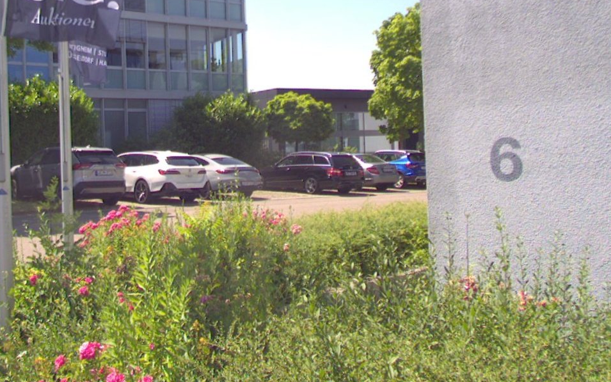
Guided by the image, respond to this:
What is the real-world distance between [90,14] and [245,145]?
75.5ft

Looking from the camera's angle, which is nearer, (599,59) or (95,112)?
(599,59)

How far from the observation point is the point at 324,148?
108ft

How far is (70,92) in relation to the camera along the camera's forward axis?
6.41 m

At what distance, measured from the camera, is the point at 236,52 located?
32.9 metres

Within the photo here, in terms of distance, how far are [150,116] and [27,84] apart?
27.3 feet

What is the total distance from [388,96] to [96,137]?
59.4ft

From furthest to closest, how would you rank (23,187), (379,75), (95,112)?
1. (379,75)
2. (95,112)
3. (23,187)

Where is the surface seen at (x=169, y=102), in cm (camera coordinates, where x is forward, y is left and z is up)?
(2976, 647, 409)

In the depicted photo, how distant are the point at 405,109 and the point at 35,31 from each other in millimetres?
26117

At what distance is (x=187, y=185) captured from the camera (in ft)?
58.9

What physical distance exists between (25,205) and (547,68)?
13698 mm

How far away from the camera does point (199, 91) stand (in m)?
28.4

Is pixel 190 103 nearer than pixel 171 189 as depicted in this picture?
No

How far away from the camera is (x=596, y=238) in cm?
588

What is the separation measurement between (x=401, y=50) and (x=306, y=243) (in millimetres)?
21669

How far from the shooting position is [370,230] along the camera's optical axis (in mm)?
9845

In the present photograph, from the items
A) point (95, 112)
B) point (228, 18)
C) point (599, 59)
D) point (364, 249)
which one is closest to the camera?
point (599, 59)

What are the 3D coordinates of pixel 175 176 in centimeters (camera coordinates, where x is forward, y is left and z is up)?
(1775, 367, 37)

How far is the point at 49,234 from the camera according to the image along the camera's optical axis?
471 inches

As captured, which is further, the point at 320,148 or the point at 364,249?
the point at 320,148

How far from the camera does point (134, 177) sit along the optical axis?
1823cm

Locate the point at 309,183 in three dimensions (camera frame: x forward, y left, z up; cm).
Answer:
(2323, -9, 25)
